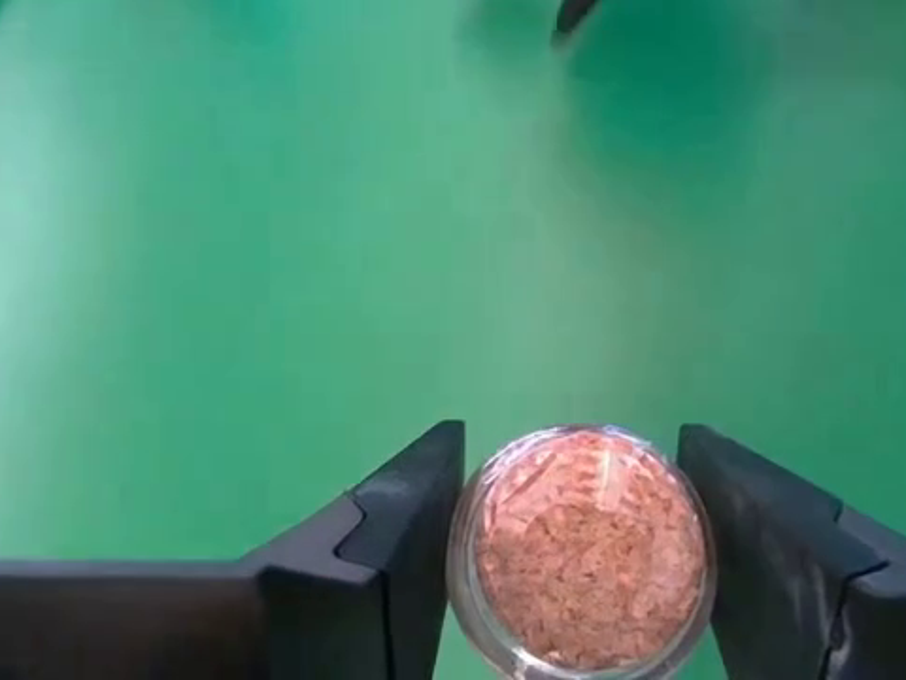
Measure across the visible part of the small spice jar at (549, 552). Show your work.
True size ≈ 3.6 cm
Opposite edges: (450, 552), (712, 552)
Apparent size = 712 - 450 = 262 px
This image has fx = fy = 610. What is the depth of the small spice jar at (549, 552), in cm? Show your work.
Depth = focal length · true size / apparent size = 610 · 3.6 / 262 = 8.4 cm
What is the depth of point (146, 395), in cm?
27.2
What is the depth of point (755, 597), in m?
0.077
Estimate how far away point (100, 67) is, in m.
0.321
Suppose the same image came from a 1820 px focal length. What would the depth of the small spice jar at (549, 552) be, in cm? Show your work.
Depth = focal length · true size / apparent size = 1820 · 3.6 / 262 = 25.0 cm
